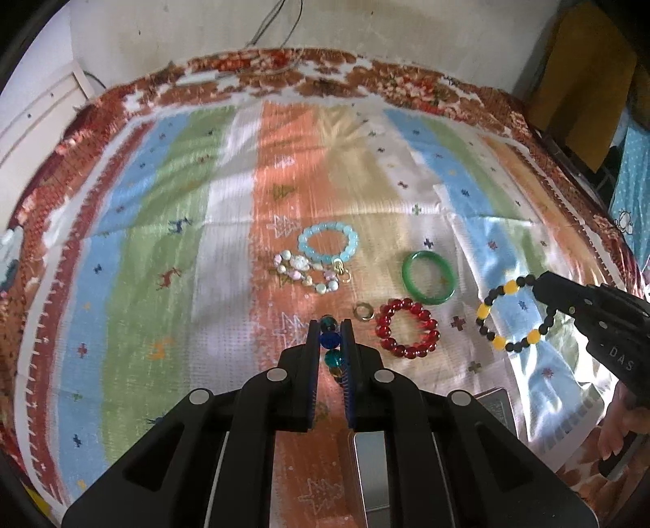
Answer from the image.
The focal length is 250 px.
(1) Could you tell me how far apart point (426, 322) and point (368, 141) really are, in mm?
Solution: 369
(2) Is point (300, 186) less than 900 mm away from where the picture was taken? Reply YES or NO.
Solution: YES
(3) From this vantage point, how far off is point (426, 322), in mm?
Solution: 264
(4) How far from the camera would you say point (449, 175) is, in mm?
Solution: 430
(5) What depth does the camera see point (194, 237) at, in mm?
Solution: 282
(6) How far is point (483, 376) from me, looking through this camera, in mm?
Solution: 230
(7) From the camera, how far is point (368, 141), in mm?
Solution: 453
